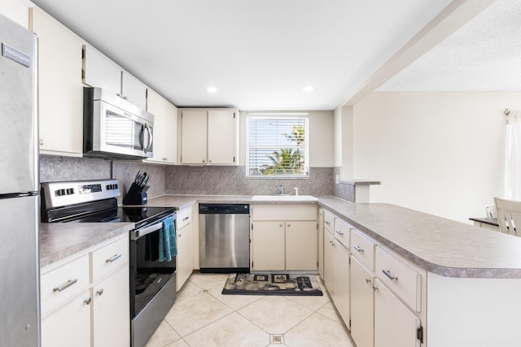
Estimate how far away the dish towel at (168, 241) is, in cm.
206.6
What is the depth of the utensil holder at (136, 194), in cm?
250.0
